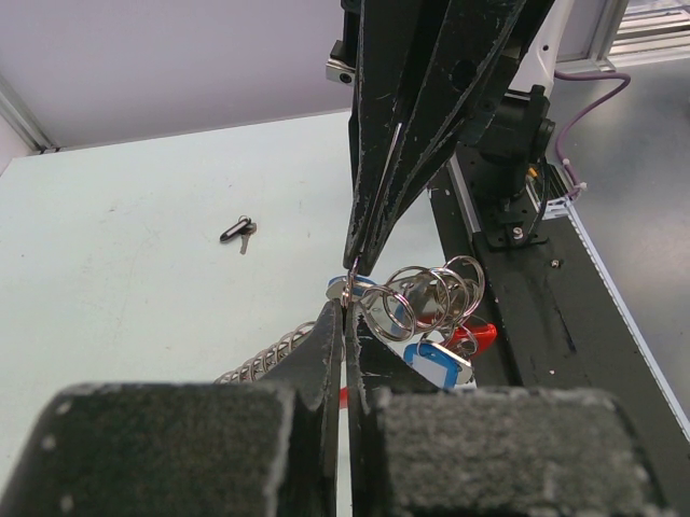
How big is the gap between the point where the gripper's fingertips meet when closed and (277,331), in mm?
333

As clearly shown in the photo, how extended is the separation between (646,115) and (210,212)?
0.655 meters

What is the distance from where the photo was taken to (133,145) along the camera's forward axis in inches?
28.85

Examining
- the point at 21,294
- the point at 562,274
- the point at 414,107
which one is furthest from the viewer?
the point at 21,294

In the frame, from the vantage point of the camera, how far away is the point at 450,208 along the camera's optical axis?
564 millimetres

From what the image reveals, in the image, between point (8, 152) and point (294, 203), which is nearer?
point (294, 203)

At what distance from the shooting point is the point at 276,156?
665mm

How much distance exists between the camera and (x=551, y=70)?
0.421 meters

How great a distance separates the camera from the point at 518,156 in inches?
18.01

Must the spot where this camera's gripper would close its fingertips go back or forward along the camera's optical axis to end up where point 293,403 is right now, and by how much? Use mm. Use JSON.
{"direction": "back", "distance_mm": 109}

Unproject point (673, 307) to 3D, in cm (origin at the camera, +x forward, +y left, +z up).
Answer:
(43.0, -33.5, -4.7)

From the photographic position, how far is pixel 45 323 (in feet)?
1.690

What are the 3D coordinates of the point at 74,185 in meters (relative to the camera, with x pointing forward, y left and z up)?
(0.683, 0.448, 0.124)

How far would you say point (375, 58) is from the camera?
14.2 centimetres

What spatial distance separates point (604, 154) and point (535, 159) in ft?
0.639

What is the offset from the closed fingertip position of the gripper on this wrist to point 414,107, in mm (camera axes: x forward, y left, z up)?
(-2, -25, 72)

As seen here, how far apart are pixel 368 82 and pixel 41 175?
2.557ft

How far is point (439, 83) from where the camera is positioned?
0.139m

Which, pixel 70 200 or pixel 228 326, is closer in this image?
pixel 228 326

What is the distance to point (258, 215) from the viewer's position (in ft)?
1.926

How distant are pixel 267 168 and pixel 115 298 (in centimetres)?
28.3

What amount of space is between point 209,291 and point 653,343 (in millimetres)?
484

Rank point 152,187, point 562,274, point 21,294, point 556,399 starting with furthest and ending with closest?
point 152,187, point 21,294, point 562,274, point 556,399

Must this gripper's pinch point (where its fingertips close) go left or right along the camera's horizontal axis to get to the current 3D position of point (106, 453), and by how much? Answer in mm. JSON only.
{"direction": "left", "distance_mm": 16}

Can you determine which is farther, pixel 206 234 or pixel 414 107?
pixel 206 234

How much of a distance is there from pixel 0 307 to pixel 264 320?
359 mm

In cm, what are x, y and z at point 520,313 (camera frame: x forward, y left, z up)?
(44.5, -18.2, -5.5)
